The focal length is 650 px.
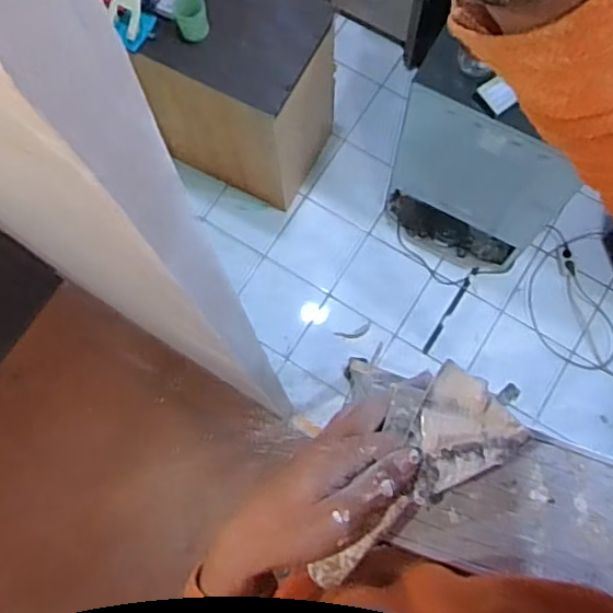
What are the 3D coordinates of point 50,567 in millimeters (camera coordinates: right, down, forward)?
(-970, 991, 2468)

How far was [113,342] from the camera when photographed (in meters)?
2.498

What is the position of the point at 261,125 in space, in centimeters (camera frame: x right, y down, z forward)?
(-14.4, -57.2, 205.5)

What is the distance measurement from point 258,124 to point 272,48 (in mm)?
247

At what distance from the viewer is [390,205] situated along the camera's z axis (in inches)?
97.70

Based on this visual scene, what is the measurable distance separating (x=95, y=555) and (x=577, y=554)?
2.412m

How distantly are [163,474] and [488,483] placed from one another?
87.35 inches

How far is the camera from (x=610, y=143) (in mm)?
260

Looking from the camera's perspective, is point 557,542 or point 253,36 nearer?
point 557,542

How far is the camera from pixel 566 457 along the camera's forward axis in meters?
0.442

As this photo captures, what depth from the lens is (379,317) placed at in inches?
97.88

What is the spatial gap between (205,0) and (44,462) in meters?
1.765

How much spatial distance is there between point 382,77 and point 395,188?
24.84 inches

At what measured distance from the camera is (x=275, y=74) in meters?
2.062

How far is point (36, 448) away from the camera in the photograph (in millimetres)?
2503

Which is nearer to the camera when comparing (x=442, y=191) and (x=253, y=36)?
(x=253, y=36)

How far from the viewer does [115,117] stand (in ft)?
1.235

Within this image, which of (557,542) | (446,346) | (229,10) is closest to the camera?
(557,542)

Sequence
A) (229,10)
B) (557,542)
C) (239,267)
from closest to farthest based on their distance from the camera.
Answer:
(557,542), (229,10), (239,267)

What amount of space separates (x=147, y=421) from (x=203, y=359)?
33.2cm

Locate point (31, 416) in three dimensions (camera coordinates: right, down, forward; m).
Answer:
(-1.056, 0.422, 2.494)

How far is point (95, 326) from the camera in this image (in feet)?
8.163
